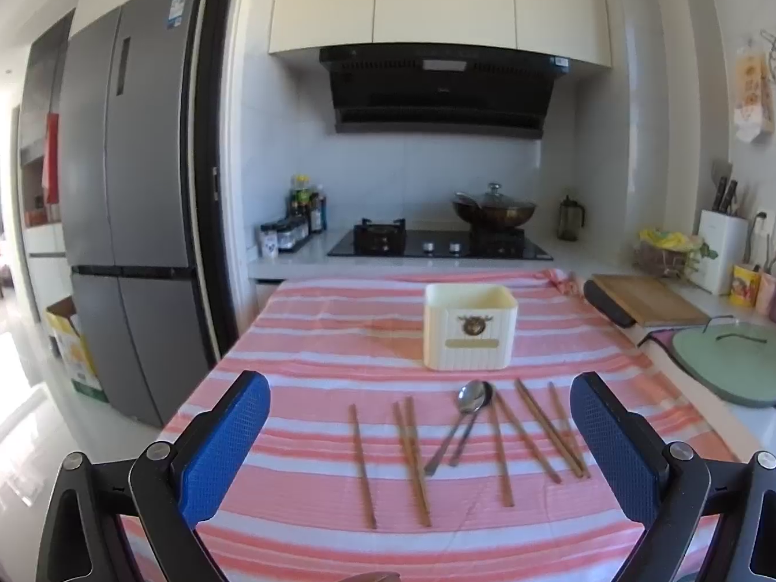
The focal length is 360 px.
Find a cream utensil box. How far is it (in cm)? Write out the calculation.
Pixel: (468, 332)
Endpoints: (423, 326), (514, 328)
Apparent span = √((514 − 423)² + (328 − 326)²) = 91 px
Actual span ≈ 15.9 cm
Depth = focal length × actual span ÷ apparent span = 360 × 15.9 ÷ 91 = 62.9 cm
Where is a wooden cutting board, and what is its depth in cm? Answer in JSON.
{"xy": [645, 298], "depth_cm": 76.3}
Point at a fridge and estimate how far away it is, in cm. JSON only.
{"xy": [125, 196], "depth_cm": 92.1}
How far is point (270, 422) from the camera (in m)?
0.470
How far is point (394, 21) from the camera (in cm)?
100.5
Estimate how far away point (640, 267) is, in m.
1.054
